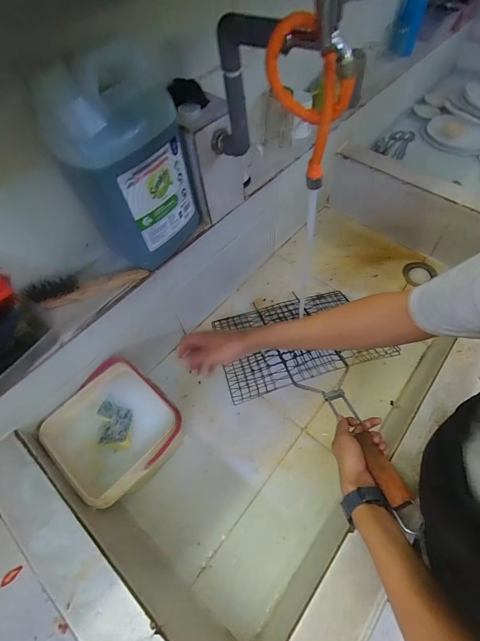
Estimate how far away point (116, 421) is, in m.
0.617
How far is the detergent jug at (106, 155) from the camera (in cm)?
48.3
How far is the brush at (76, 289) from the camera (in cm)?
55.3
